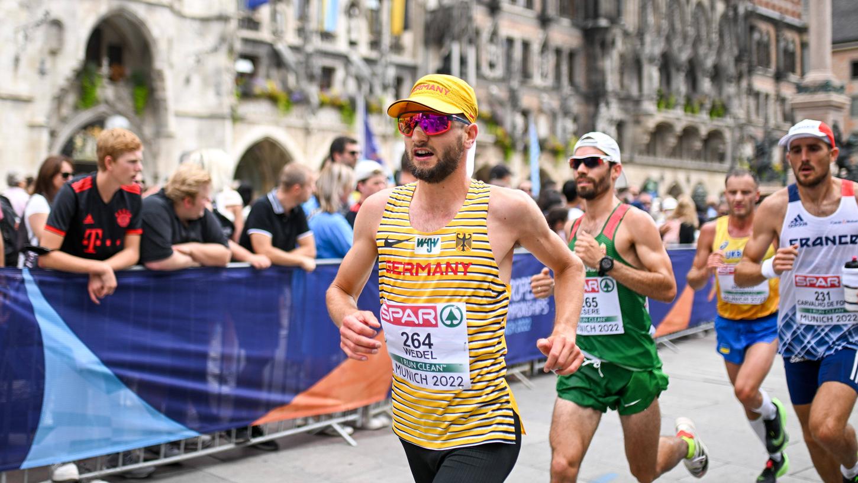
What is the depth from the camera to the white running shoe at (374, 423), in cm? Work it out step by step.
Edges: (359, 426), (389, 420)
Actual size across the line of sight ≈ 28.5 cm
Size in the image = √((389 - 359)² + (426 - 420)²) = 31 px
Focal length ≈ 880 px
Depth = focal length · actual size / size in the image = 880 · 28.5 / 31 = 809.0 cm
